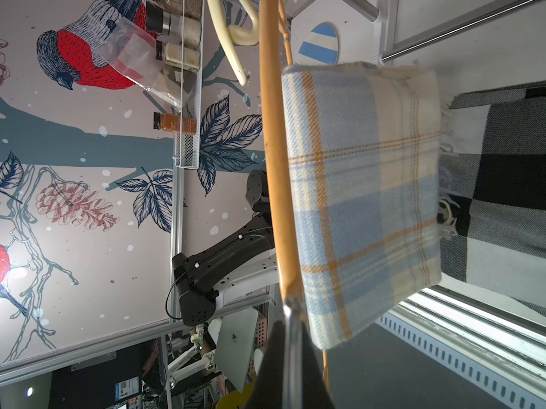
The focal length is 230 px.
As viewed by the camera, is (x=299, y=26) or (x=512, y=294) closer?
(x=512, y=294)

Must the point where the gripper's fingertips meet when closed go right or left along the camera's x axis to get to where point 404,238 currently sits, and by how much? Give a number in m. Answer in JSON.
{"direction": "right", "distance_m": 0.143}

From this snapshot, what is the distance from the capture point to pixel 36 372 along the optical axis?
619mm

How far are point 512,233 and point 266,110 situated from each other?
45.3 cm

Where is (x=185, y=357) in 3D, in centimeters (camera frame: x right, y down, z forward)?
(-47.5, 78.0, 129.7)

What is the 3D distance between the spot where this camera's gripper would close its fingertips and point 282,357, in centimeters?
2.3

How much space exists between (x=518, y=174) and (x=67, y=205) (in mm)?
953

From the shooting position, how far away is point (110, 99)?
63.9 cm

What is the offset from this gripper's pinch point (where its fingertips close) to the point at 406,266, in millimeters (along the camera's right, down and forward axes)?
(148, 17, 162)

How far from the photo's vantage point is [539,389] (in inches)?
12.66

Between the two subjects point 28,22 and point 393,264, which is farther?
point 28,22

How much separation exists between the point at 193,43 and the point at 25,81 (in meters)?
0.39

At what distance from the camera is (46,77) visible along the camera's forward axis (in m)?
0.57

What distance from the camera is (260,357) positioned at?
3.015ft

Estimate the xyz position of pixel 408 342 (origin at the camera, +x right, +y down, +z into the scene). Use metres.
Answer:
(0.297, 0.280, 0.484)

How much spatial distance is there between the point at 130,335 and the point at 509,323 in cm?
91.4

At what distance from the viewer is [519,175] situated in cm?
32.8

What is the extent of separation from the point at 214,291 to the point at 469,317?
1.602 ft

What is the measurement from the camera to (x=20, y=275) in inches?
23.47

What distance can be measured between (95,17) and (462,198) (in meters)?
0.92

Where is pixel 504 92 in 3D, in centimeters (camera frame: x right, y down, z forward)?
(37.3, -16.8, 34.2)

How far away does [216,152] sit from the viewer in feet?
2.66

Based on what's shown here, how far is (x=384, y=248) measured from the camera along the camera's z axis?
23.9cm

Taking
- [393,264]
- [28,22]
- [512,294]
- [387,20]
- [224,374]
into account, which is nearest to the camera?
[393,264]

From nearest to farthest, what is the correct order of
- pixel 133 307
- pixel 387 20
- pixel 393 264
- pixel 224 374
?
1. pixel 393 264
2. pixel 387 20
3. pixel 133 307
4. pixel 224 374

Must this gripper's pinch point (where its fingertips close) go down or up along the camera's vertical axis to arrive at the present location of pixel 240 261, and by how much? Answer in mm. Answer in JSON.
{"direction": "down", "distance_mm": 55}

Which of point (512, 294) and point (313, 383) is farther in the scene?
point (512, 294)
